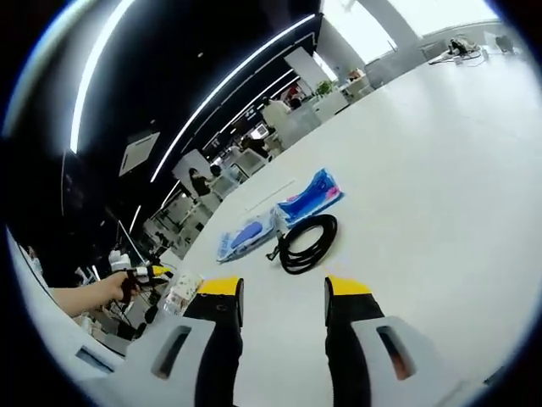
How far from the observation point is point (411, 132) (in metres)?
0.290

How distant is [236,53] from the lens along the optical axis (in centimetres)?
276.3

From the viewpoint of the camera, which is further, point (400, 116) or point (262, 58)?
point (262, 58)

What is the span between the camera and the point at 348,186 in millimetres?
323

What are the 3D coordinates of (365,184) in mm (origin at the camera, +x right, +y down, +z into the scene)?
(150, -25, 291)

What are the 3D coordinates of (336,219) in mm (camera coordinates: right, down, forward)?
(88, 33, 271)

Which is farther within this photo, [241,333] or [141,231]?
[141,231]

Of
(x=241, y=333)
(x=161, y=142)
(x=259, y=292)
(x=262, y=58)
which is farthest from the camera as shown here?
(x=262, y=58)

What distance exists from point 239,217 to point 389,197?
55.6 cm

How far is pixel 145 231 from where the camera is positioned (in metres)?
4.319

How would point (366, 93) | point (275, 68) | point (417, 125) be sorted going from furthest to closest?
1. point (275, 68)
2. point (366, 93)
3. point (417, 125)

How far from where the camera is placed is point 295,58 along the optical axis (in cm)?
443.4

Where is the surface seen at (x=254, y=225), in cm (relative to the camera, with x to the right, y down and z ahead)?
(-6.7, 7.1, 45.5)

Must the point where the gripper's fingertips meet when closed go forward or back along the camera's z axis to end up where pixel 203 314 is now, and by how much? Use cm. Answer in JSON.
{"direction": "back", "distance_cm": 6.6}

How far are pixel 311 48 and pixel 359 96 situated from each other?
364.5 centimetres

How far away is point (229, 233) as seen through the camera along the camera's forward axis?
519 mm

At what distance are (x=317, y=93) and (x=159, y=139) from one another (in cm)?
373.8

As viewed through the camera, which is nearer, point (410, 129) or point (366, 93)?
point (410, 129)

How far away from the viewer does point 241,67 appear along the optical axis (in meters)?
3.289

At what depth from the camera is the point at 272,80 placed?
4942mm

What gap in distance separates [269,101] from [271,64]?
11.652 feet

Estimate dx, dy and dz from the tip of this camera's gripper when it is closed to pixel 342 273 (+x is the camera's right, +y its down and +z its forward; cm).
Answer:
(6.2, 3.4, 6.3)

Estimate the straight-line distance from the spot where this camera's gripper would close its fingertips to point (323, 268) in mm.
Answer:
108

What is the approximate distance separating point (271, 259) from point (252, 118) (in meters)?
3.601

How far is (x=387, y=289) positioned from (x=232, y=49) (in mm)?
4026

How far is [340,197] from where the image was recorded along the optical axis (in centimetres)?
31.9

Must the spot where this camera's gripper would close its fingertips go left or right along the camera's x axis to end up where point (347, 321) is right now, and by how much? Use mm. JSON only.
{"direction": "right", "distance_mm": 18}
